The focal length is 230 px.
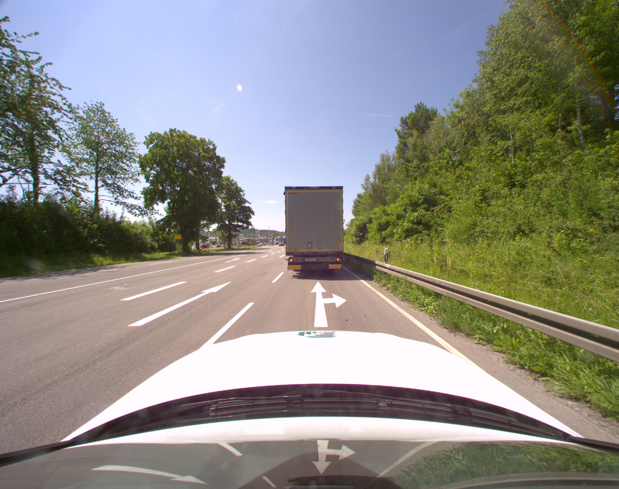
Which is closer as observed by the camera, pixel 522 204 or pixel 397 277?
pixel 397 277

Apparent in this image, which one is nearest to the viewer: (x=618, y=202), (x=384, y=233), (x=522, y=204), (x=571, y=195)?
(x=618, y=202)

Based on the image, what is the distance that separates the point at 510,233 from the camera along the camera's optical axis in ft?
29.2

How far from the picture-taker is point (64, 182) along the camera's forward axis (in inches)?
723

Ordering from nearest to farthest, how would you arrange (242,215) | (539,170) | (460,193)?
(539,170) → (460,193) → (242,215)

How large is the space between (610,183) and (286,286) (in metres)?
9.67

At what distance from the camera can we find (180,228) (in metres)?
35.3

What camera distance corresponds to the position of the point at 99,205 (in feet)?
83.3

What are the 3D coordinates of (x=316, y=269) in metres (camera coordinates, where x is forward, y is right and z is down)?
(13.20, 0.15, 1.49)

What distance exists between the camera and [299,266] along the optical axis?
405 inches

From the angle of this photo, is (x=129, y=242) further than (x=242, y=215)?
No

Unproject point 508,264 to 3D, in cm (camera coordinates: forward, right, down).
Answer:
(670, 564, 61)

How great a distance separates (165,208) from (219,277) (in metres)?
37.8

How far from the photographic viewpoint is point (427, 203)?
16.1 meters

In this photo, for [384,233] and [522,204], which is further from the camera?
[384,233]

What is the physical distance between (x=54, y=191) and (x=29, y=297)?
20.4m

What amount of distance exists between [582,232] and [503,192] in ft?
13.0

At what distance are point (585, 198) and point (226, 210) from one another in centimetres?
6327

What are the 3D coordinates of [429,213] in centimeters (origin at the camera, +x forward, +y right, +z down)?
(1453, 723, -186)

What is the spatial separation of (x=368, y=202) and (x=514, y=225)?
31086 millimetres

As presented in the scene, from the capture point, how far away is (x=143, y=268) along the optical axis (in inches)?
563

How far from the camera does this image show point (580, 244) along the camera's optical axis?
572 cm

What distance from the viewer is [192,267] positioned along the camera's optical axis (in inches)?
581
